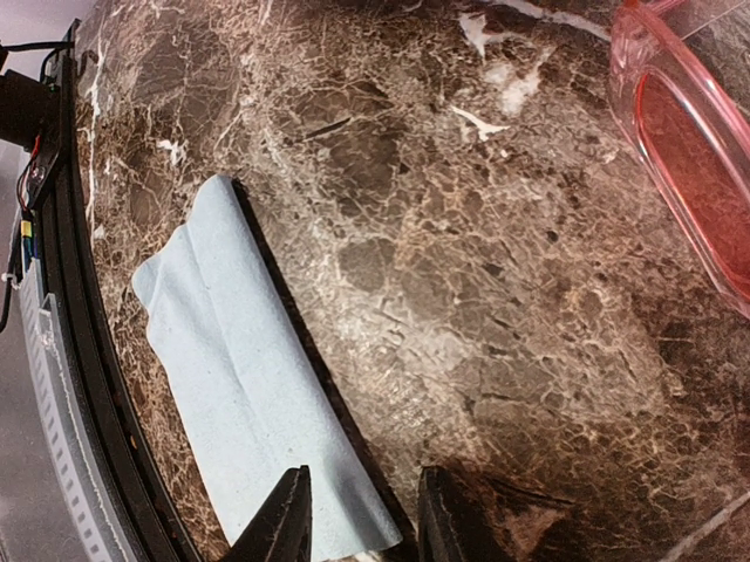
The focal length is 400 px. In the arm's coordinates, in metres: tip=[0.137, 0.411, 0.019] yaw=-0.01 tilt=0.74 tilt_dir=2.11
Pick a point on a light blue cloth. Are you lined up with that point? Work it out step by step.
Light blue cloth: at (259, 418)
Going straight down, the gripper lands at: (381, 475)
Error right in the image ≈ -0.042 m
Error up in the image ≈ 0.013 m
Image right, in the arm's axes = (cos(yaw), sin(yaw)) = (cos(-0.01), sin(-0.01)) = (1.000, -0.010)
Image up, in the arm's axes = (-sin(yaw), cos(yaw)) = (0.010, 1.000)
Move = error right × image right + error up × image up = -0.042 × (1.000, -0.010) + 0.013 × (0.010, 1.000) = (-0.042, 0.013) m
Goal = tip + move = (0.137, 0.411) + (-0.042, 0.013) = (0.095, 0.424) m
Distance to move = √((-0.042)² + 0.013²) = 0.044 m
Lined up (within 0.02 m)? 0.044 ≥ 0.02, so no
